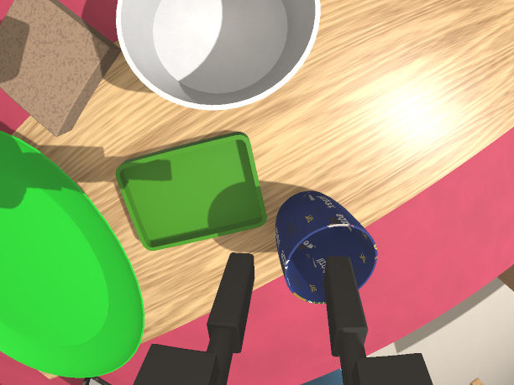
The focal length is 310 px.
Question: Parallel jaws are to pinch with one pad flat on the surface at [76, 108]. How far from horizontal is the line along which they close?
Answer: 1°

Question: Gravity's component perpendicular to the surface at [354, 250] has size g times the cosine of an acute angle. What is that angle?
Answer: 87°

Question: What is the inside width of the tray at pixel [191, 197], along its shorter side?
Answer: 6 cm

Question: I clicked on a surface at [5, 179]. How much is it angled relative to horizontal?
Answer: 0°

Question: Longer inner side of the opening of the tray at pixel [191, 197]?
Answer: 8 cm

